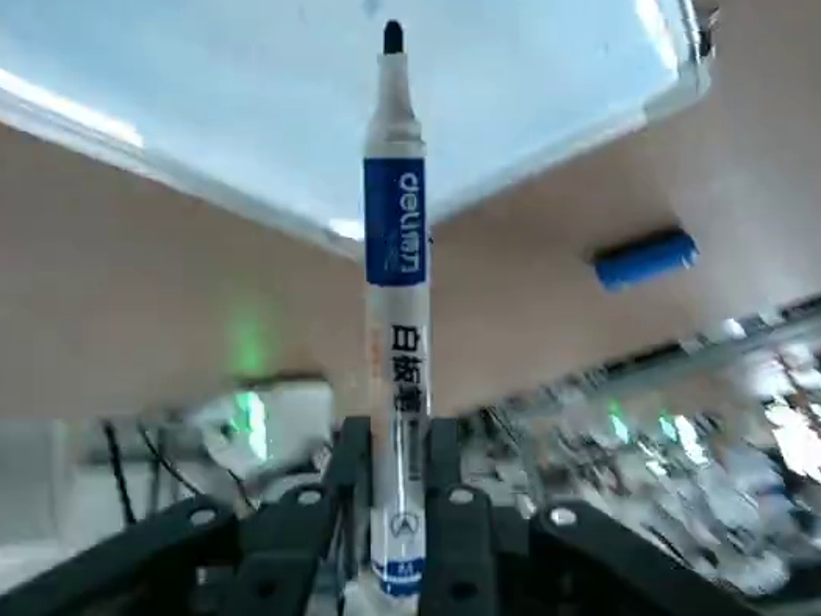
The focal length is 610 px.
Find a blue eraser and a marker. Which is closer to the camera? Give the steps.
Blue eraser: pixel (663, 252), depth ≈ 66.9 cm
Marker: pixel (396, 258), depth ≈ 12.9 cm
Compare the depths: 12.9 < 66.9
Closer to the camera: marker
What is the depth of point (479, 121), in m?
0.385
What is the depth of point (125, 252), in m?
0.440
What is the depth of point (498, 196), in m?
0.497
